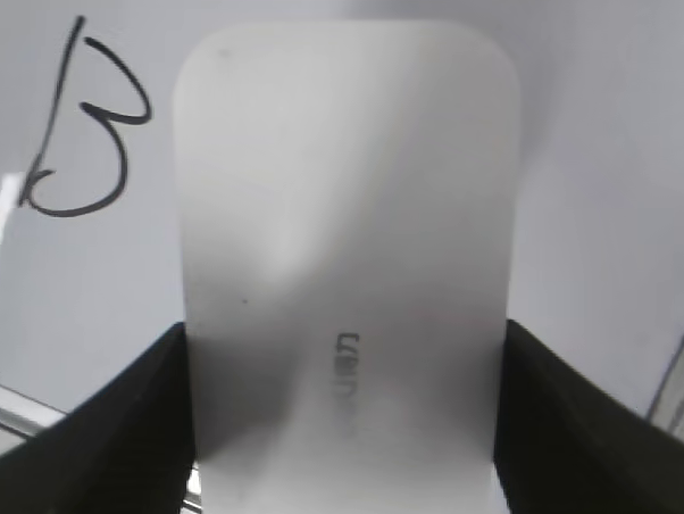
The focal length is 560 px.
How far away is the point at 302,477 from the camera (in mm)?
112

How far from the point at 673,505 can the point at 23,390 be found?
27.9 cm

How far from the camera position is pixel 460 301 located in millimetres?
104

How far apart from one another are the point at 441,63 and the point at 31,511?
0.278ft

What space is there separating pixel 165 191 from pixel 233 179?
6.35 inches

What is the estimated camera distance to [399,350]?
10.5 cm

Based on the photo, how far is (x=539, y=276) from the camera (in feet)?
0.794

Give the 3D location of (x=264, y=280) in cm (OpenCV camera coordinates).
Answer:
(-1.4, 0.4, 10.2)

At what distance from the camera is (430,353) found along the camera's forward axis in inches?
4.15

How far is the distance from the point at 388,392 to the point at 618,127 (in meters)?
0.182

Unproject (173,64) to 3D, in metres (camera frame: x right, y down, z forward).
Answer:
(-0.072, -0.083, 0.240)

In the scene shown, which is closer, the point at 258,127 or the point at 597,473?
the point at 597,473

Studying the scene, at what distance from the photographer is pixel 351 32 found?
93 millimetres

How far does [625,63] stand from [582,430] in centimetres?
19.9

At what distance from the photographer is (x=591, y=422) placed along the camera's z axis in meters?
0.081

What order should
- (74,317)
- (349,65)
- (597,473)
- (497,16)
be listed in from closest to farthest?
(597,473) → (349,65) → (497,16) → (74,317)

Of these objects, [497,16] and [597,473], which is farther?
[497,16]

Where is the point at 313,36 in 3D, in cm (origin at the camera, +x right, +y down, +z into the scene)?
(-0.5, -3.7, 9.4)

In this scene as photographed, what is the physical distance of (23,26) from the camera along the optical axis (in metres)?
0.242

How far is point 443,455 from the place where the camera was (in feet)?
0.366

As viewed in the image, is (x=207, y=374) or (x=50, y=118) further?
(x=50, y=118)

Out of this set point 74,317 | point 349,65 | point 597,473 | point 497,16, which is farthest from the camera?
point 74,317

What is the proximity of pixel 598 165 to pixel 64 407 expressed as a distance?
0.263 metres
